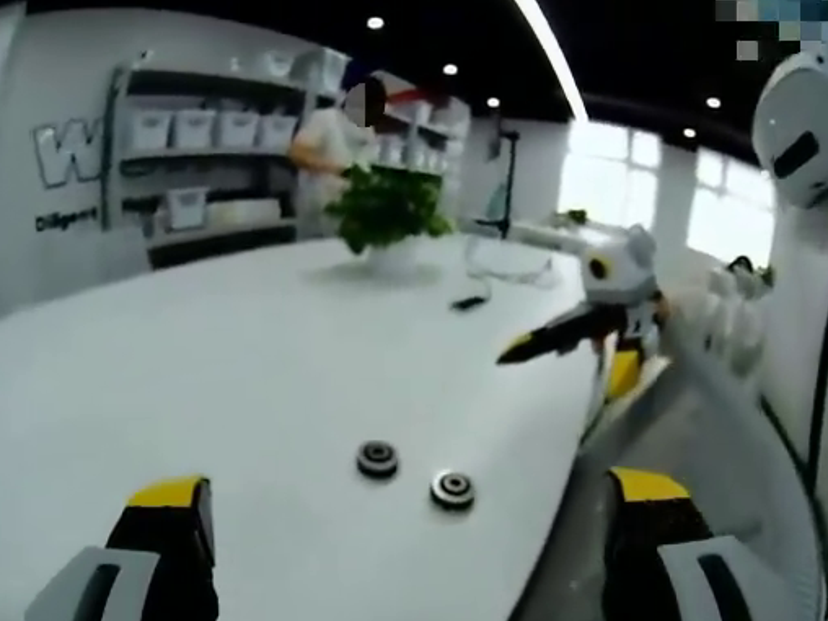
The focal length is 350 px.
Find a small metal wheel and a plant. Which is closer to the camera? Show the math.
Small metal wheel: at (452, 493), depth ≈ 28.6 cm
Plant: at (387, 204), depth ≈ 86.3 cm
Comparison: 28.6 < 86.3
Closer to the camera: small metal wheel
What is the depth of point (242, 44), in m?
2.068
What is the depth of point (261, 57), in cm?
178.5
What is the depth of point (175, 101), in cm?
181.6
